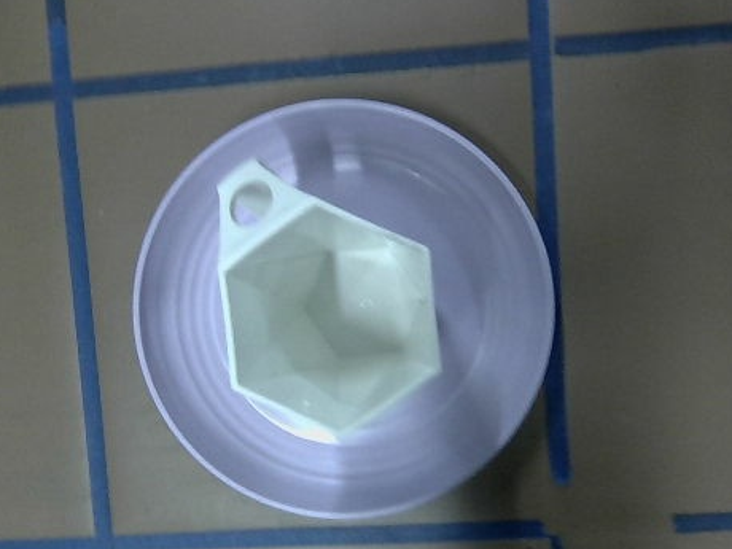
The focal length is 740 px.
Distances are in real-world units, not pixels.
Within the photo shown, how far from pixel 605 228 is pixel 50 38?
31.0cm

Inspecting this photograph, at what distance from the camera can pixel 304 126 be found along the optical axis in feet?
1.26

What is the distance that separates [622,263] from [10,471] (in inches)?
14.10

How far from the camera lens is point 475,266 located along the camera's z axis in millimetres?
375

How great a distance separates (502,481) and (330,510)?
0.09 meters

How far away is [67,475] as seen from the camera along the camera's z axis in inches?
16.49

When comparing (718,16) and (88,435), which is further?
(88,435)

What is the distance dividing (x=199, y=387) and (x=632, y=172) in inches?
9.96

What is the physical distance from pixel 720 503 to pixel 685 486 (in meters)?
0.02

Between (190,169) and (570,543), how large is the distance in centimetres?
28.5

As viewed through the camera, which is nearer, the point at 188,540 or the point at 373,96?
the point at 373,96

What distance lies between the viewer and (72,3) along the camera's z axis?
0.40 meters

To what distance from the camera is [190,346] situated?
398mm

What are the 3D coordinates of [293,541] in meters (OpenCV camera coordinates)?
(-0.040, 0.149, 0.407)

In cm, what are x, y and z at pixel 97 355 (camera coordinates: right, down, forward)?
(-14.8, 4.5, 41.3)

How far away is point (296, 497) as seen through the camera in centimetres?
39.3

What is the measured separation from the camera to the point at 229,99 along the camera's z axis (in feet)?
1.30

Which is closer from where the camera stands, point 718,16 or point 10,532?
point 718,16

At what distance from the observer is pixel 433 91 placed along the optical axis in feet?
1.26

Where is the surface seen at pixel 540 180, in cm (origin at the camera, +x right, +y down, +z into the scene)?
(9.0, -4.9, 38.1)

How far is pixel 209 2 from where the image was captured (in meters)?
0.39
